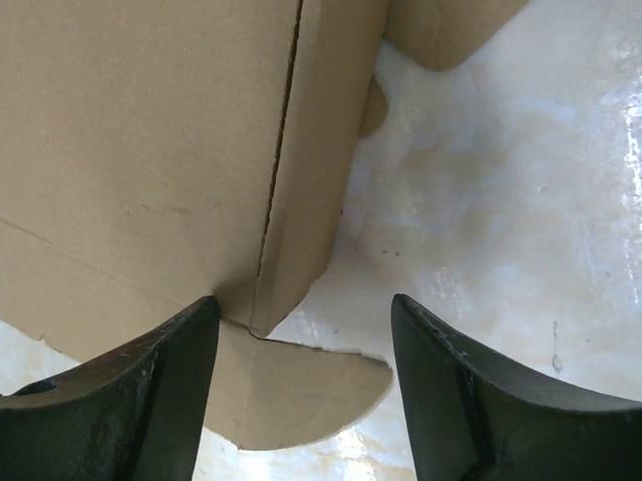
<question>What's the depth to pixel (x=593, y=182)?</question>
<answer>5.8in.</answer>
<question>What's the depth to pixel (x=194, y=237)?</question>
<answer>5.7in.</answer>
<question>What's the depth to pixel (x=83, y=182)?</question>
<answer>6.3in.</answer>
<question>What's the depth to pixel (x=509, y=341)?</question>
<answer>7.0in.</answer>
